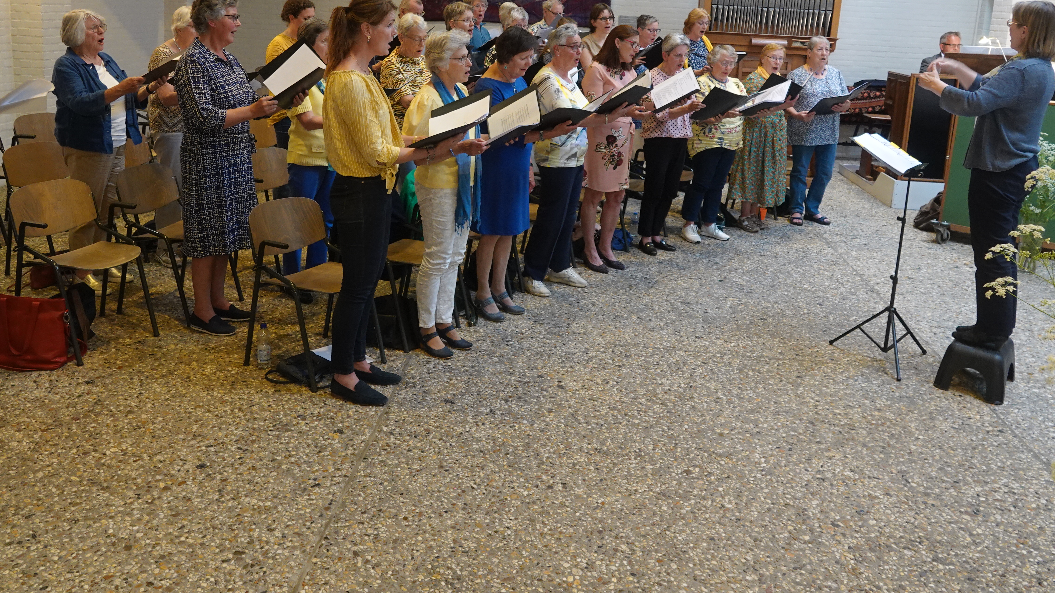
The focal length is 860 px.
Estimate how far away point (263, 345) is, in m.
4.090
